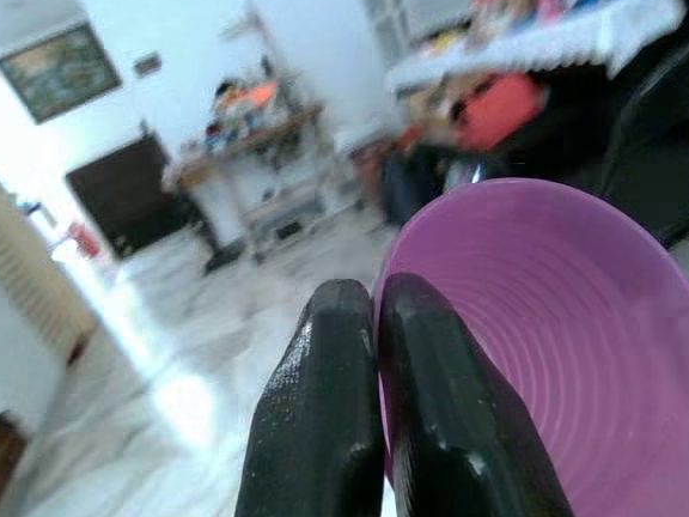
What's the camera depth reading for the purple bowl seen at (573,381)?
12.4cm
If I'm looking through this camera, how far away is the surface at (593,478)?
11.1cm
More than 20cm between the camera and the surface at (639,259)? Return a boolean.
false
